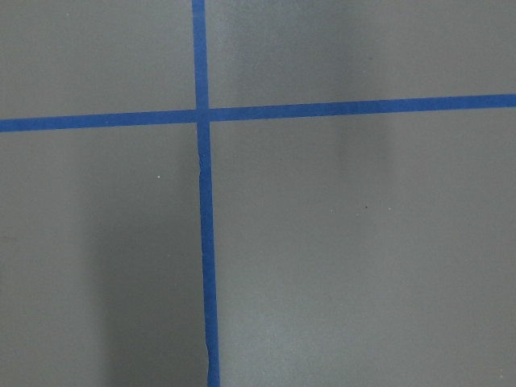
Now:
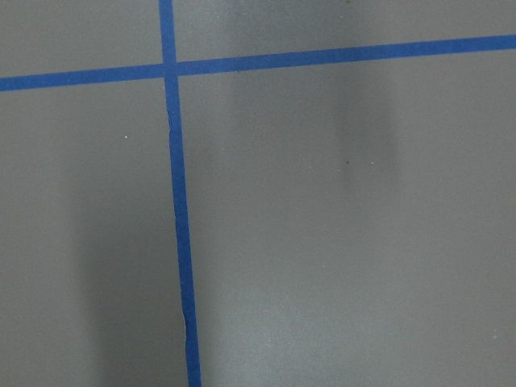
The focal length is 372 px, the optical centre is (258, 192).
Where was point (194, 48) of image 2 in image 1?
[226, 97]
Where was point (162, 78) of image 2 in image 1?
[194, 123]
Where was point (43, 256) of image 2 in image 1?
[73, 287]
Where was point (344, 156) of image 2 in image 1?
[363, 201]
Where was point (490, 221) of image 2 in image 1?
[498, 266]
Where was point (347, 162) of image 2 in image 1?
[365, 207]
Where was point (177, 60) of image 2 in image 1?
[210, 106]
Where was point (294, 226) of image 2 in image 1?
[314, 266]
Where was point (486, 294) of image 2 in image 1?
[493, 336]
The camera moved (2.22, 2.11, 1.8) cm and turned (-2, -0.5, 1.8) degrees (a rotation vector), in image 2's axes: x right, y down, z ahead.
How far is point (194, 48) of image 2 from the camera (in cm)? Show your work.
Same point in image 1: (226, 97)
Lens distortion: small
Without the rotation = (226, 97) rotated by (2, 0.5, -1.8) degrees = (226, 84)
Parallax in y = 84 - 48 = 36 px
Pixels from centre = 84 - 192 = -108 px
Depth = (focal length * move down - pixels from centre * move ahead) / parallax = (372 * 2.11 - (-108) * 1.8) / 36 = (784.92 - (-194.4)) / 36 = 979.32 / 36 = 27.2 cm
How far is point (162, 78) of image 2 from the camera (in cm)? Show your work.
Same point in image 1: (194, 123)
Lens distortion: small
Without the rotation = (194, 123) rotated by (2, 0.5, -1.8) degrees = (195, 112)
Parallax in y = 112 - 78 = 34 px
Pixels from centre = 112 - 192 = -80 px
Depth = (focal length * move down - pixels from centre * move ahead) / parallax = (372 * 2.11 - (-80) * 1.8) / 34 = (784.92 - (-144)) / 34 = 928.92 / 34 = 27.3 cm
